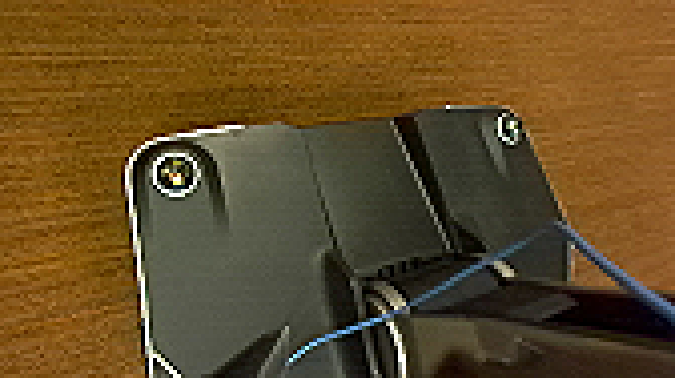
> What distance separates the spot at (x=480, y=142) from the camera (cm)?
Estimated at 60.8 centimeters.
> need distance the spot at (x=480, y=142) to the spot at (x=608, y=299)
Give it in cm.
Around 37.9 centimeters, point to point.
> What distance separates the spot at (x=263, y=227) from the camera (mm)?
455 millimeters or so.
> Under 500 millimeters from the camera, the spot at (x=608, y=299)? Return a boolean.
true
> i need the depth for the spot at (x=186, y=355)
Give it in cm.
Estimated at 39.6 centimeters.
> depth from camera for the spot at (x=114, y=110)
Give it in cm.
71.0 centimeters.
